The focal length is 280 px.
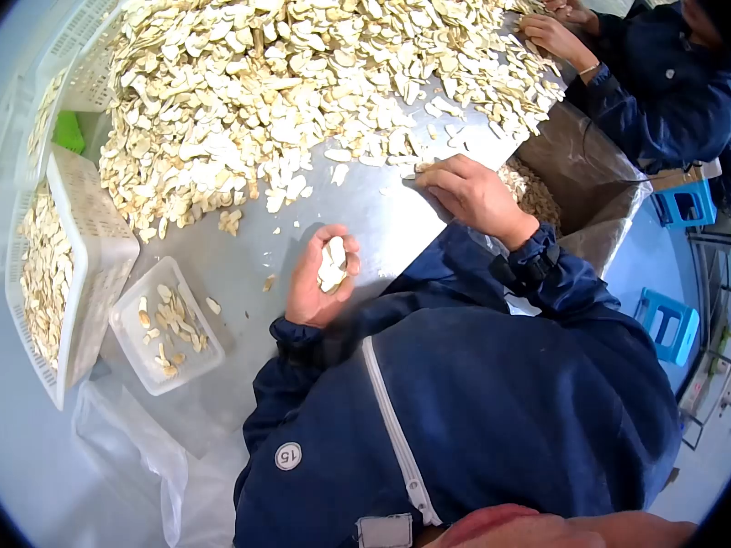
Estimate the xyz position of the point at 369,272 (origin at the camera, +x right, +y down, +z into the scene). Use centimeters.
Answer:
(0.6, -0.2, 41.0)

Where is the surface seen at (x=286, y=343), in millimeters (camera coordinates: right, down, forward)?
(-107, 96, 367)

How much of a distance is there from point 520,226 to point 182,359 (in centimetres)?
58.7

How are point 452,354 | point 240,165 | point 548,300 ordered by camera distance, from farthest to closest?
1. point 240,165
2. point 548,300
3. point 452,354

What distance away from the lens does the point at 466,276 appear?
1.572 ft

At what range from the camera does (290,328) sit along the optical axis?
369 mm

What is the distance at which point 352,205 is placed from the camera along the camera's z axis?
15.61 inches

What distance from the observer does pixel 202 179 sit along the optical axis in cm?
33.3

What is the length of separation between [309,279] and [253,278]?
4.98 inches

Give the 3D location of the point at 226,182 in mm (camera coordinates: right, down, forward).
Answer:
(-210, -138, 375)

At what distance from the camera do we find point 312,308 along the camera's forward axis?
1.196 ft

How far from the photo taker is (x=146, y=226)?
0.391 meters

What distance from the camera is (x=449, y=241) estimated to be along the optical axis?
46.8 centimetres

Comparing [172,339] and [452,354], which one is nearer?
[452,354]

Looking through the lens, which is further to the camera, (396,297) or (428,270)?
(428,270)

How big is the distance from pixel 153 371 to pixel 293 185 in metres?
0.466

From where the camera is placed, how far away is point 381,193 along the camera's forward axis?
0.390 meters

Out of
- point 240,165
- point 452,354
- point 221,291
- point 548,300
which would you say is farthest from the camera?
point 221,291

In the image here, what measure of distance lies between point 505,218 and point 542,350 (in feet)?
0.634

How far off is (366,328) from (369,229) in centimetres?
13.9

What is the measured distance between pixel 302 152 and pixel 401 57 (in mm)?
215

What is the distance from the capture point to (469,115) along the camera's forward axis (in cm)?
36.8

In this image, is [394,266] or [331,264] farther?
[394,266]
